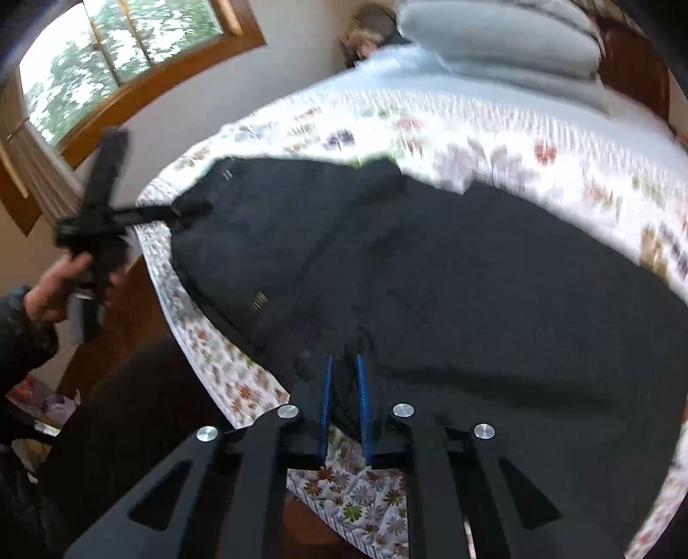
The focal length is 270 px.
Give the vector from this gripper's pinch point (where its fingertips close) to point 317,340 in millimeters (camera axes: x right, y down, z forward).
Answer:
(-21, -2, 58)

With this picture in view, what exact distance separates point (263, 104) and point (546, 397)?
1.829 m

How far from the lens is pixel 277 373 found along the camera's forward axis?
0.648 ft

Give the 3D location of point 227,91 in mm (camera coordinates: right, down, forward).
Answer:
(-676, -1166, 1082)

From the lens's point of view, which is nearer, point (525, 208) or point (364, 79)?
point (525, 208)

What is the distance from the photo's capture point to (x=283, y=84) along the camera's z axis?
4.260ft

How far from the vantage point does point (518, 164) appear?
1.004 feet

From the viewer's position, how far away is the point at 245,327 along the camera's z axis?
0.229 m

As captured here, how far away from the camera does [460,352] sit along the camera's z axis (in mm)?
146

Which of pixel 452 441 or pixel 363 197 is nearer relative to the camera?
pixel 452 441

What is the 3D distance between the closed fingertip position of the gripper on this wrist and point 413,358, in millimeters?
48

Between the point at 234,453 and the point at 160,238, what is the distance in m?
0.511

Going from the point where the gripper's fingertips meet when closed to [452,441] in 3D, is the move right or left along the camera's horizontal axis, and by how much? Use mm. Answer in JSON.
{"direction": "right", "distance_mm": 30}

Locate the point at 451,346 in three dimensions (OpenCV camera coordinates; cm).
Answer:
(6.6, 3.3, 15.0)

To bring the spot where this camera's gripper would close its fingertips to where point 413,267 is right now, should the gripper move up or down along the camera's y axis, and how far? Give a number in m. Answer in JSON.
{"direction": "up", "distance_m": 0.056}

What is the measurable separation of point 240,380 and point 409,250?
18.4 centimetres

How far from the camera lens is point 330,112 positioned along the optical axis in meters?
0.581

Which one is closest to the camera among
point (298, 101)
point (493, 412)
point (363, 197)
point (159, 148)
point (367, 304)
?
point (493, 412)

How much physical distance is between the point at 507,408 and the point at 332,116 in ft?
2.218

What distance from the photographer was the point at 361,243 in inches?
8.54

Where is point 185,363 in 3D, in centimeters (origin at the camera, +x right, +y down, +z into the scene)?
(-18.0, 7.9, 25.2)

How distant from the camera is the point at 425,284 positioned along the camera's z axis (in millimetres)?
181

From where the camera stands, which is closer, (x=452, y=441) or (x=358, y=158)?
(x=452, y=441)

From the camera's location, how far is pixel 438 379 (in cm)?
14.5

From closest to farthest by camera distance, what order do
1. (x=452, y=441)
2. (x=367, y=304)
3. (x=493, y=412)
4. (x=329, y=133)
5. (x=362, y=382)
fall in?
(x=452, y=441)
(x=362, y=382)
(x=493, y=412)
(x=367, y=304)
(x=329, y=133)

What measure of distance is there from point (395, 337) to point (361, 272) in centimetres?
6.1

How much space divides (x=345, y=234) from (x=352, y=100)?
2.091 ft
